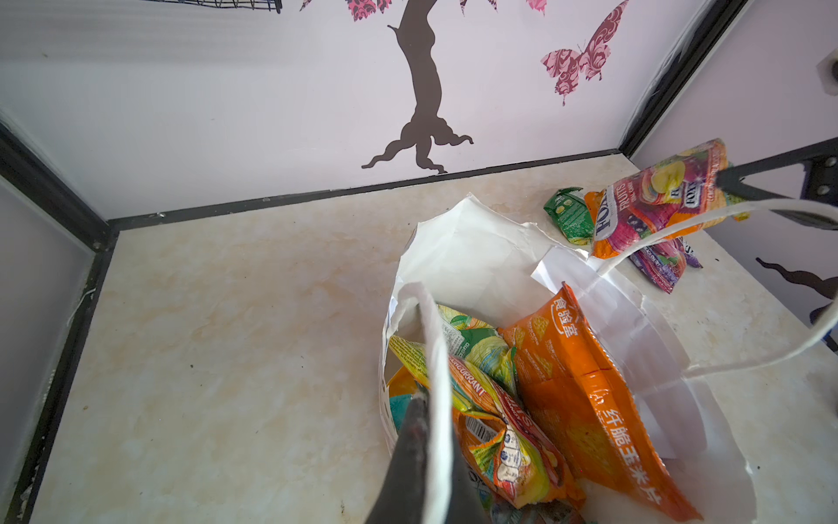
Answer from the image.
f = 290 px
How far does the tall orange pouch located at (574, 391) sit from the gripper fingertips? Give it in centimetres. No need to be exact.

16 centimetres

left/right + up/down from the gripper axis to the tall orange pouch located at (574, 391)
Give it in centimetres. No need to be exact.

right by 11 centimetres and down by 9 centimetres

